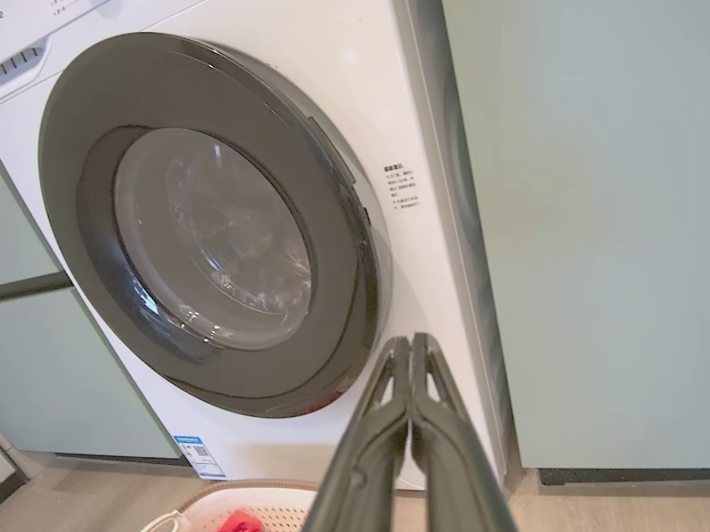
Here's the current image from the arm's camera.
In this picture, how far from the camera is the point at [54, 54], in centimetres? About 53.4 centimetres.
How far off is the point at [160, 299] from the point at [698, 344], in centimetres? About 71.1 centimetres.
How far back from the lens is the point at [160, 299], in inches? About 26.3 inches.
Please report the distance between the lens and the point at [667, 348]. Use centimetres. About 43.4 centimetres.
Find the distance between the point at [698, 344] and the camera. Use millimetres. About 420 millimetres.
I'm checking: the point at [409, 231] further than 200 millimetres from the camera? Yes.
